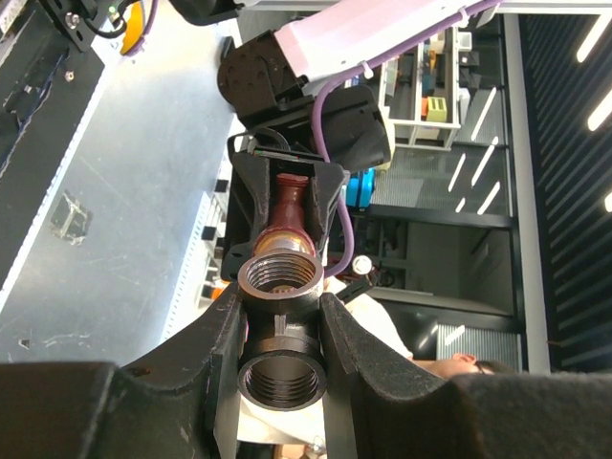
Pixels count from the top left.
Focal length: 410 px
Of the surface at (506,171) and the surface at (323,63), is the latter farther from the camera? no
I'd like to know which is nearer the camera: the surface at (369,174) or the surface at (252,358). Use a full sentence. Of the surface at (369,174) and the surface at (252,358), the camera is closer to the surface at (252,358).
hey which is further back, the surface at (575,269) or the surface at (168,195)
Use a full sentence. Between the surface at (168,195) and the surface at (575,269), the one that lies farther from the camera is the surface at (575,269).
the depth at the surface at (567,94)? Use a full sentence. The z-distance from the camera to the surface at (567,94) is 3.98 meters.
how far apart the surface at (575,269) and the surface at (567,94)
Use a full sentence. The actual distance between the surface at (575,269) and the surface at (567,94) is close to 1.68 meters.
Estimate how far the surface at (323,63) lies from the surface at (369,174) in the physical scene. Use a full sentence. Taking depth into account, the surface at (369,174) and the surface at (323,63) are 3.80 meters apart.
